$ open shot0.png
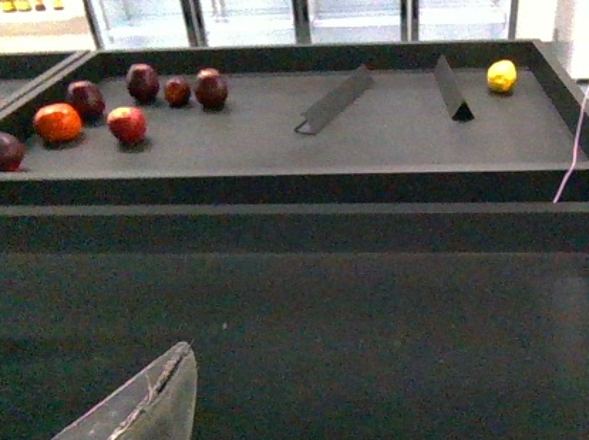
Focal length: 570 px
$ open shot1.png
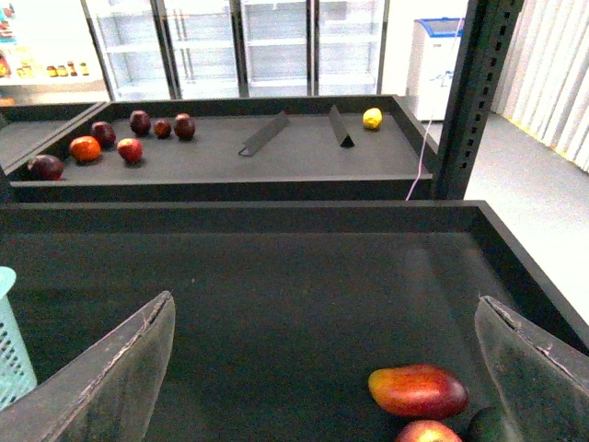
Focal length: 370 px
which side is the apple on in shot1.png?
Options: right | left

left

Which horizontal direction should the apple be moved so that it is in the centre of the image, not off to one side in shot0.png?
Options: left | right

right

